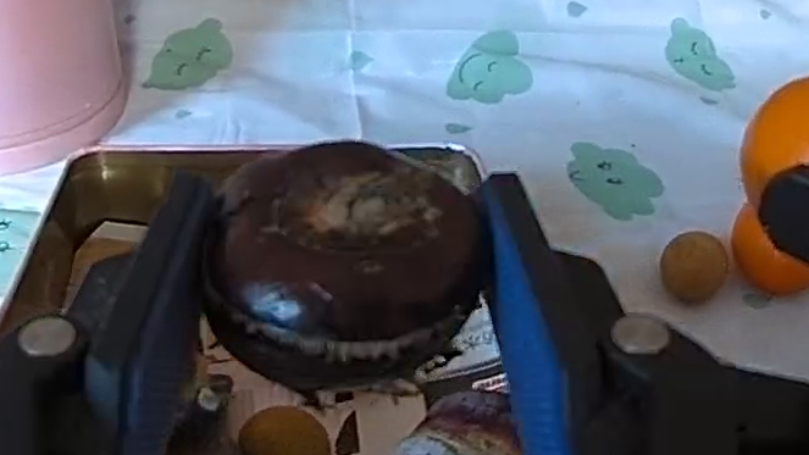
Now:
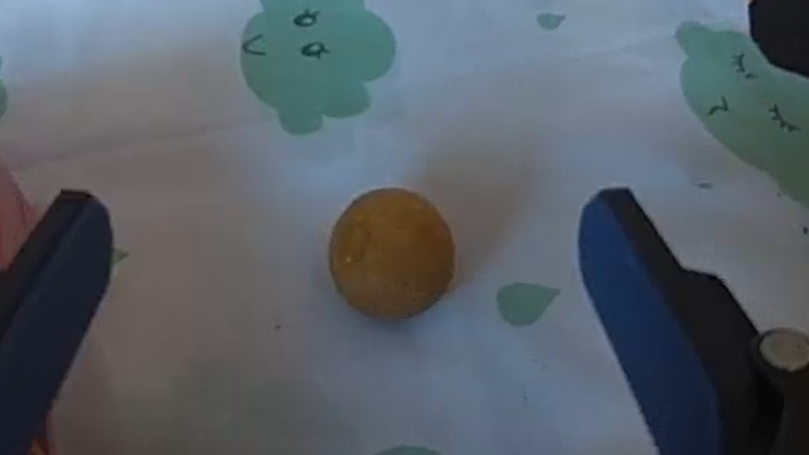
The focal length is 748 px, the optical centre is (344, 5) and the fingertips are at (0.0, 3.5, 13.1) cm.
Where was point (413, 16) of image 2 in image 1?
[667, 172]
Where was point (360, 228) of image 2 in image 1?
[686, 245]
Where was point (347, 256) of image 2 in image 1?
[680, 259]
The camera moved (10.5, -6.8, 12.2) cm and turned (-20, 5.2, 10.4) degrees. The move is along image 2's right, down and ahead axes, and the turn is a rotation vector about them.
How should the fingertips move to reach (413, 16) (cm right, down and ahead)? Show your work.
Match in image 1: (667, 172)
Lens distortion: too large to triangulate
Estimated depth ≈ 22.2 cm
Right of the camera = (x - centre x) × depth / focal length = (413 - 344) × 22.2 / 748 = 2.0 cm
Down from the camera = (y - centre y) × depth / focal length = (16 - 5) × 22.2 / 748 = 0.3 cm
From the fingertips = (right, down, depth) - fingertips = (2.0, 0.3, 22.2) - (0.0, 3.5, 13.1) = (2.0, -3.2, 9.1) cm
Is that point where the fingertips would close? no
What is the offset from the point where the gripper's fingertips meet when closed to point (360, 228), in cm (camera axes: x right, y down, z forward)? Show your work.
Match in image 1: (686, 245)
Lens distortion: too large to triangulate
Estimated depth ≈ 14.5 cm
Right of the camera ≈ 0.3 cm
Down from the camera ≈ 4.5 cm
From the fingertips = (right, down, depth) - fingertips = (0.3, 4.5, 14.5) - (0.0, 3.5, 13.1) = (0.3, 1.0, 1.4) cm
Is that point where the fingertips would close? maybe
